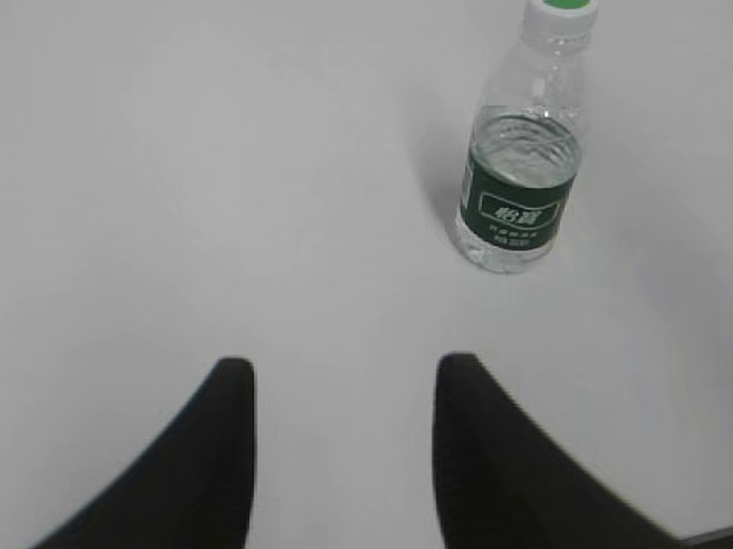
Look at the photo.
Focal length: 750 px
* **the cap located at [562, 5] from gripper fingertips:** 26 cm
